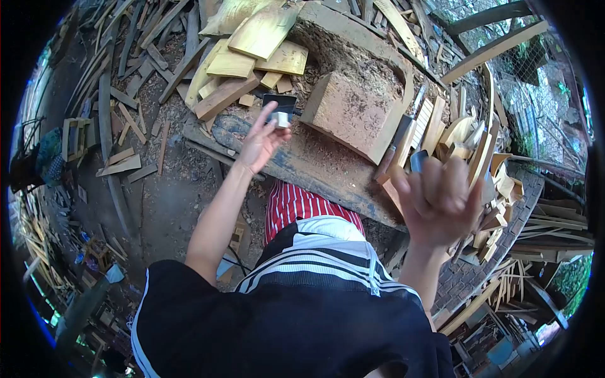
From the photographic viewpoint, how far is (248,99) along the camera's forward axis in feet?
1.684

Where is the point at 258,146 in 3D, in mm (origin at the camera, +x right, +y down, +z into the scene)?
(-93, -87, 380)

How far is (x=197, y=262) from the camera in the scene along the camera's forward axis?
243mm

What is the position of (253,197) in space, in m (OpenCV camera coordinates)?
(-0.351, 0.051, 1.293)

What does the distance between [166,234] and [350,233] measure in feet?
5.351

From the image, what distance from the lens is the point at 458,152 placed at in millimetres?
512

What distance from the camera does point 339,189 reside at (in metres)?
0.677

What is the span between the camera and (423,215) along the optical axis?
0.166 meters

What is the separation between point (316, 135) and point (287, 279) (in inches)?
20.13

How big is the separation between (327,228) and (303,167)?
0.292 m

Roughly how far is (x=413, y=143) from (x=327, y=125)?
1.248 feet

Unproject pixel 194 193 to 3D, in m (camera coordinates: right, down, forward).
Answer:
(-0.790, 0.029, 1.238)

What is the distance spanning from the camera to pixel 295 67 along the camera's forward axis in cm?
46.8

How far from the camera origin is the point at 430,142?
0.614 m

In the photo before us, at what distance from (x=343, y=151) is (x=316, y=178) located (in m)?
0.130

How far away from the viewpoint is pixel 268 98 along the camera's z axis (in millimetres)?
511

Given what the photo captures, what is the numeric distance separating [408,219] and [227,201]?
308mm

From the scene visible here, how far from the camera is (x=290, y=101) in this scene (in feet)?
1.772
